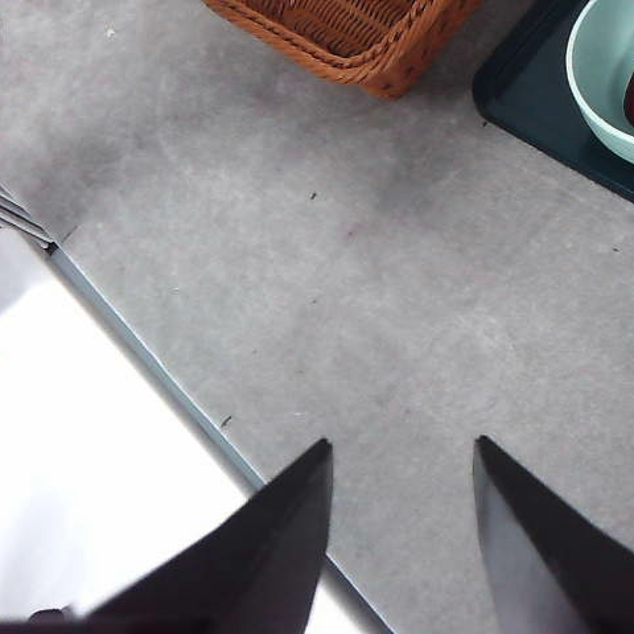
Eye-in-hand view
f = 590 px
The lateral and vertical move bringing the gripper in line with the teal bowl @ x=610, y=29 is 11 centimetres to the right and 10 centimetres up.
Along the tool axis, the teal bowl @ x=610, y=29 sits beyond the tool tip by 26 centimetres.
